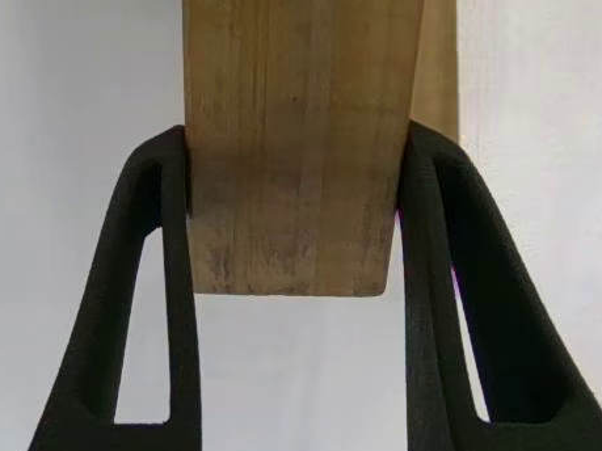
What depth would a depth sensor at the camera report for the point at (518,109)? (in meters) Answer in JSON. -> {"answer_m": 0.242}
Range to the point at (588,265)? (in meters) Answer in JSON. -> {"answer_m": 0.264}
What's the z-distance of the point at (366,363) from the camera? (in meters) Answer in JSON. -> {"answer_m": 0.256}
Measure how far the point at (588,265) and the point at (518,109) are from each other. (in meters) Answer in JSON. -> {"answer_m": 0.055}
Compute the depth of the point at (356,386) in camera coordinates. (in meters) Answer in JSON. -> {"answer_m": 0.259}
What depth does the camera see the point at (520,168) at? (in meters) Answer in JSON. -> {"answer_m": 0.248}
